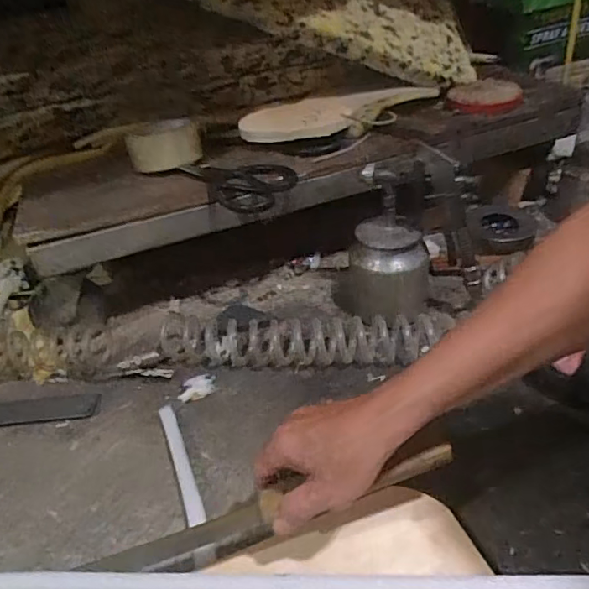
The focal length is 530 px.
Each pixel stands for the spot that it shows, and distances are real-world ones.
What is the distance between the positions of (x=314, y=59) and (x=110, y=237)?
1.398 ft

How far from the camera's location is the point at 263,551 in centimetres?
46.3

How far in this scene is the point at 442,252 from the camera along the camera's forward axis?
32.60 inches

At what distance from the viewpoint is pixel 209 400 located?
62.7 cm

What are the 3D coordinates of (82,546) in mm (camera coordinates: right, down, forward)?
(-199, 237, 502)

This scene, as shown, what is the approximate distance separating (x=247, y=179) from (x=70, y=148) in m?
0.299

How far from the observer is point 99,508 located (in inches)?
20.98

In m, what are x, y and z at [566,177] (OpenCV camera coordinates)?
(0.417, -0.179, 0.817)

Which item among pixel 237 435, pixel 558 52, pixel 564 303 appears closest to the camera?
pixel 564 303

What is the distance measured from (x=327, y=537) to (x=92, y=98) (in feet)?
2.110

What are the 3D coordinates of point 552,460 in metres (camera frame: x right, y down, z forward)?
(0.254, 0.163, 0.526)

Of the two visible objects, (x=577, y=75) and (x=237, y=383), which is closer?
(x=237, y=383)

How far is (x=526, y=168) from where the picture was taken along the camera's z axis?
84.8 centimetres

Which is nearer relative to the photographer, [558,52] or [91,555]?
[91,555]

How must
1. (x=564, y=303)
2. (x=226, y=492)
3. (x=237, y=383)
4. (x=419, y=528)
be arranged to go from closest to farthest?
(x=564, y=303) → (x=419, y=528) → (x=226, y=492) → (x=237, y=383)

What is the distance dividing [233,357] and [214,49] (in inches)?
17.47

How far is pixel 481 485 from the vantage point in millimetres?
506

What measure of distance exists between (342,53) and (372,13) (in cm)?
8.8

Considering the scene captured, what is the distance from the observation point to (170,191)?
26.86 inches

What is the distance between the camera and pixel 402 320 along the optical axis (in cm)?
64.9

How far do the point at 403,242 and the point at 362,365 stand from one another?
0.157 m

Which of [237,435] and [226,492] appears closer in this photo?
[226,492]

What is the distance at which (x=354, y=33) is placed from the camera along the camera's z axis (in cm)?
76.3
